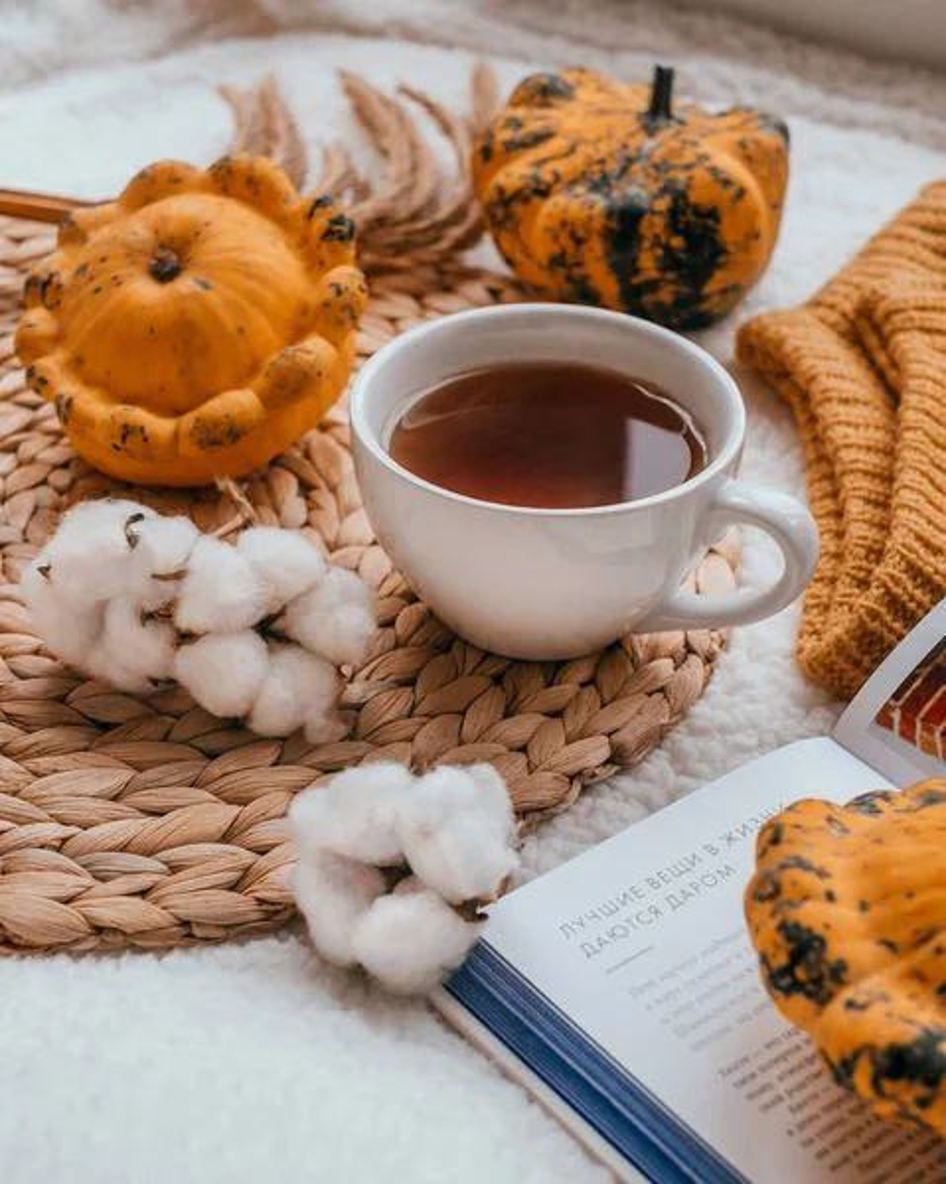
Is the decorative gourd near (x=194, y=322) nearer the camera than the white cotton flower near (x=459, y=831), or is it the reverse?
Answer:
white cotton flower
I want to know how far the white ceramic cup near (x=569, y=549) is from the camera. Report lengths in m. Leave out the unit.
Answer:
0.54
Please report the distance between the lens and the cup handle near (x=745, y=604). Report lengths in m. Leave out the unit.
Answer:
0.57
If I'm looking through this camera, how far away is the surface at (x=534, y=342)? Report lengths in m. Leave out the unit.
Answer:
0.61
From the camera, how far is the surface at (x=451, y=431)? Report lengths in m. Leave out the unit.
Answer:
0.60
